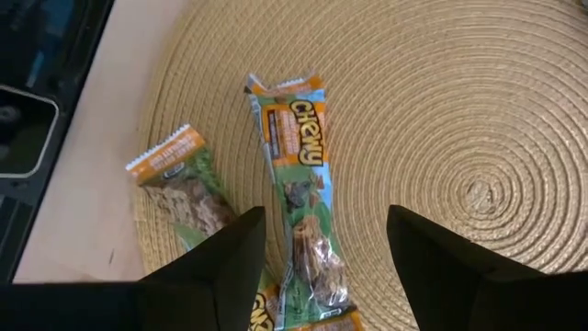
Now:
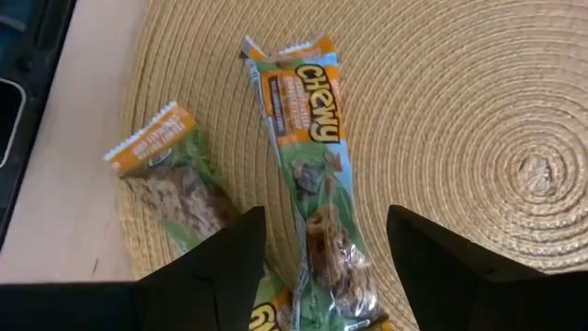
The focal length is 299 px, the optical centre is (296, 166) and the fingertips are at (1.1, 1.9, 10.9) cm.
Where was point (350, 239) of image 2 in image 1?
[328, 244]
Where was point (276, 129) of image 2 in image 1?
[271, 153]
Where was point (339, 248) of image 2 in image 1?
[318, 251]
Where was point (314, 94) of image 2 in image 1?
[304, 125]
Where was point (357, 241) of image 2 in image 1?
[334, 245]
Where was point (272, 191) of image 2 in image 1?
[266, 202]
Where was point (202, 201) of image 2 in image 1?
[209, 209]
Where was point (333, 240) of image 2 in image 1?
[313, 244]
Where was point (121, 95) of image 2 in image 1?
[139, 113]
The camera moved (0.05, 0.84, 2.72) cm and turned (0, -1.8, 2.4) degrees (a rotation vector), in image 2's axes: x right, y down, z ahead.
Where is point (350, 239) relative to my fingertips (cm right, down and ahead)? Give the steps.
Match in image 1: (328, 244)
Lens distortion: small
Without the rotation = (328, 244) rotated by (0, 1.8, -2.4) degrees = (341, 243)
Parallax in x = 341 − 350 = -9 px, too small to triangulate
Estimated depth ≈ 11.1 cm
Right of the camera = (x − centre x) × depth / focal length = (350 − 296) × 11.1 / 299 = 2.0 cm
Down from the camera = (y − centre y) × depth / focal length = (239 − 166) × 11.1 / 299 = 2.7 cm
From the fingertips = (right, down, depth) − fingertips = (2.0, 2.7, 11.1) − (1.1, 1.9, 10.9) = (0.9, 0.8, 0.2) cm
Between the fingers? yes
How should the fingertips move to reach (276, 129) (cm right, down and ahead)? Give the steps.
Match in image 1: (271, 153)
Lens distortion: small
Without the rotation = (271, 153) rotated by (0, 1.8, -2.4) degrees = (280, 154)
Parallax in y = 154 − 129 = 25 px
Pixels from centre = 154 − 166 = -12 px
Depth = (focal length × move down − pixels from centre × move ahead) / parallax = (299 × 0.84 − (-12) × 2.72) / 25 = (251.16 − (-32.64)) / 25 = 283.8 / 25 = 11.4 cm
Right of the camera = (x − centre x) × depth / focal length = (276 − 296) × 11.4 / 299 = -0.8 cm
Down from the camera = (y − centre y) × depth / focal length = (129 − 166) × 11.4 / 299 = -1.4 cm
From the fingertips = (right, down, depth) − fingertips = (-0.8, -1.4, 11.4) − (1.1, 1.9, 10.9) = (-1.9, -3.3, 0.5) cm
Between the fingers? no
